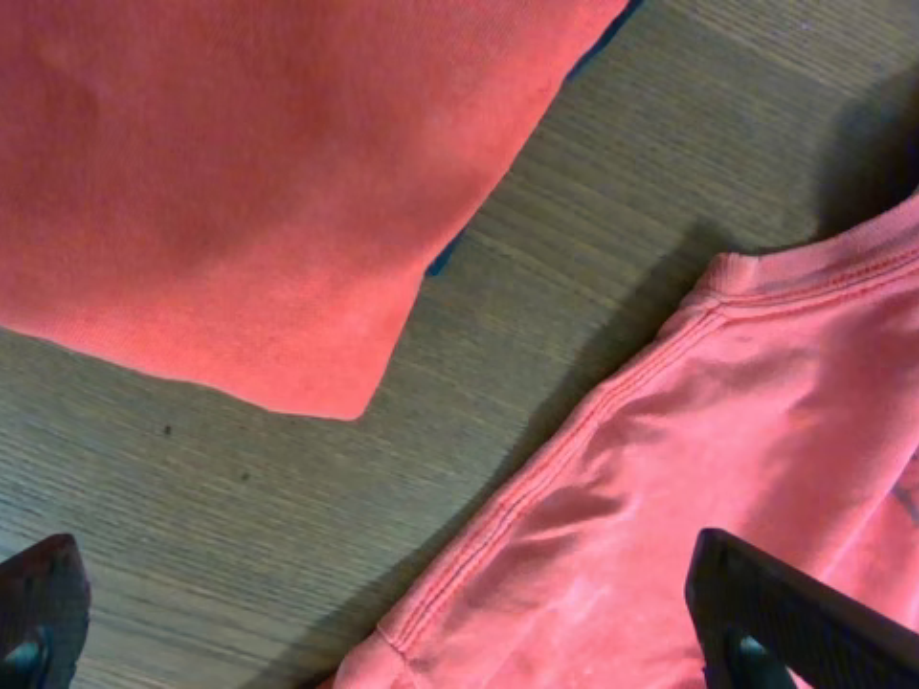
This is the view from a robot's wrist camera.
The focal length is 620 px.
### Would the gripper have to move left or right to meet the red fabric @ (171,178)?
left

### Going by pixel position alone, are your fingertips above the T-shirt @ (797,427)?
no

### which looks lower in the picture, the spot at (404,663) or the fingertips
the spot at (404,663)

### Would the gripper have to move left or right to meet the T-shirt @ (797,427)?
right

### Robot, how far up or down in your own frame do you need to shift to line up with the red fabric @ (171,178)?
5 cm up

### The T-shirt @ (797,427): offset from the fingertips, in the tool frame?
15 cm right / 5 cm down / 12 cm forward

